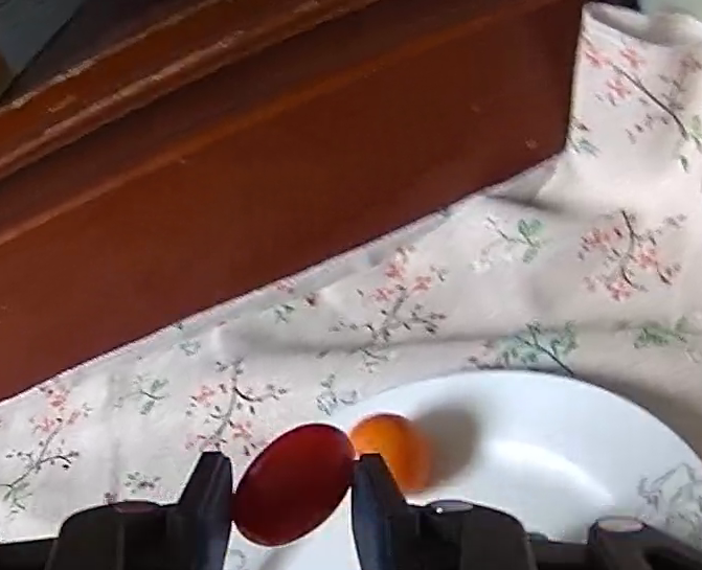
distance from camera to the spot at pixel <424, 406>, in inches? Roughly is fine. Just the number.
12
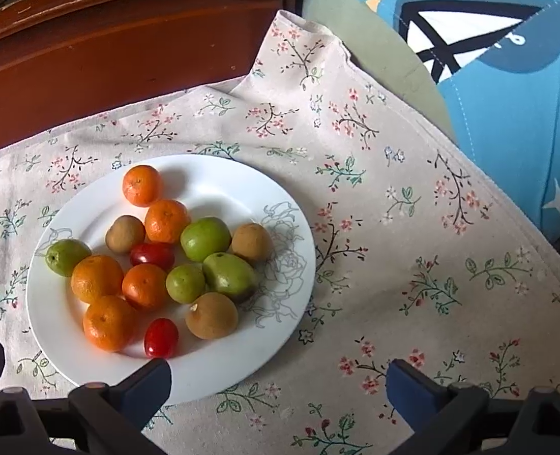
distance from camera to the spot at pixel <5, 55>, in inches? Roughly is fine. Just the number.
10
